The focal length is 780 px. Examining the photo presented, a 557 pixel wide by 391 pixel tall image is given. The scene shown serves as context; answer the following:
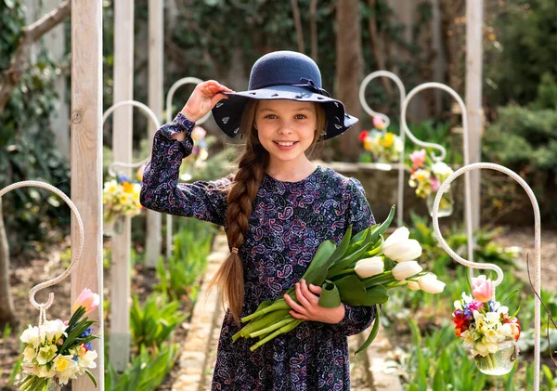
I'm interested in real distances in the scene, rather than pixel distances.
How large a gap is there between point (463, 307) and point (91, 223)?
992 mm

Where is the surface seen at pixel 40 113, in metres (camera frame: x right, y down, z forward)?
(-1.83, -0.63, 6.02)

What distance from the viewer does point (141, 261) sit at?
575 centimetres

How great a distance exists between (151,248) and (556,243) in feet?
11.2

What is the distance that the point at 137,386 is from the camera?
282 centimetres

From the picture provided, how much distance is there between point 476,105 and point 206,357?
2712 mm

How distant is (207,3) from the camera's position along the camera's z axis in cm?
1005

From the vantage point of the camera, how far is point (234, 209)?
82.3 inches

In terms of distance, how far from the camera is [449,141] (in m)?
7.51

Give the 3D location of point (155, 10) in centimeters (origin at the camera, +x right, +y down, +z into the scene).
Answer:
(-84, -126, 536)

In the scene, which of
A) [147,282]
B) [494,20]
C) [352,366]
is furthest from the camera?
[494,20]

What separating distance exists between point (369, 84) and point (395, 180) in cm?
372

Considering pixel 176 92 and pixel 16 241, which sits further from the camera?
pixel 176 92

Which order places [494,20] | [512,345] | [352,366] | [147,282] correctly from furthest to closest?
[494,20] → [147,282] → [352,366] → [512,345]

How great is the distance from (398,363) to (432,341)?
0.28m

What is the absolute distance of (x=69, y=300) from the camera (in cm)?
470

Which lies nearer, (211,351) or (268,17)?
(211,351)

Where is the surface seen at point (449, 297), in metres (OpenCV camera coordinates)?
(0.94, 0.56, 4.31)

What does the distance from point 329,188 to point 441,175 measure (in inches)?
80.0

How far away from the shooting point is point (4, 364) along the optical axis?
354 cm

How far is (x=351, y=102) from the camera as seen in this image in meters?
7.71

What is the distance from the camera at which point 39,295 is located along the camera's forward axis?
4711 millimetres
